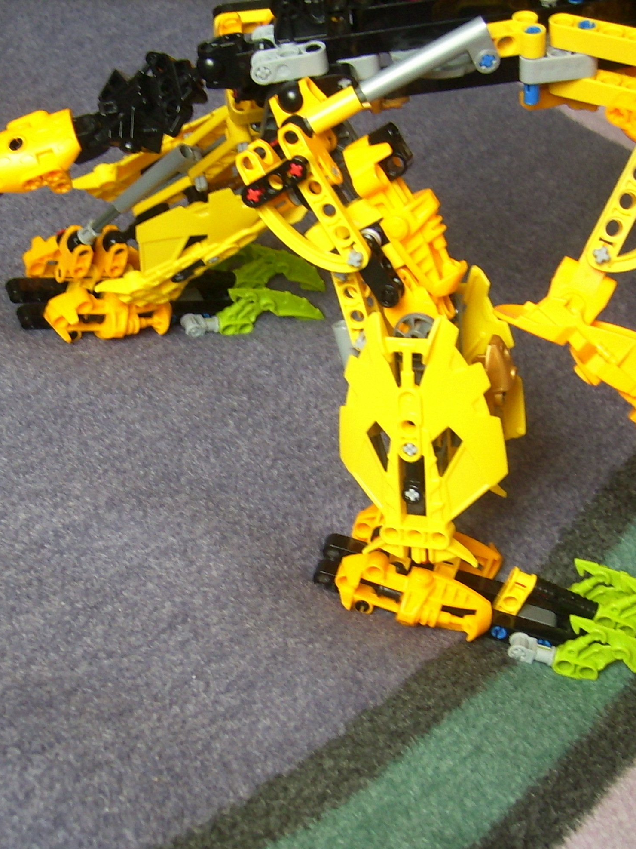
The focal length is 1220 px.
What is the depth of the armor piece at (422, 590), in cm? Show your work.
Edges: (337, 572), (492, 614)
Actual size ≈ 5.7 cm
Size in pixels = √((492 - 337)² + (614 - 572)²) = 161 px
Depth = focal length × actual size / size in pixels = 1220 × 5.7 / 161 = 43.2 cm
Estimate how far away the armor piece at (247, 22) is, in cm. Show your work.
Edges: (213, 22), (273, 16)
Actual size ≈ 2.1 cm
Size in pixels = √((273 - 213)² + (22 - 16)²) = 60 px
Depth = focal length × actual size / size in pixels = 1220 × 2.1 / 60 = 42.7 cm
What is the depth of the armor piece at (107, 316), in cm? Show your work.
Edges: (43, 315), (170, 304)
Actual size ≈ 5.8 cm
Size in pixels = √((170 - 43)² + (315 - 304)²) = 127 px
Depth = focal length × actual size / size in pixels = 1220 × 5.8 / 127 = 55.7 cm
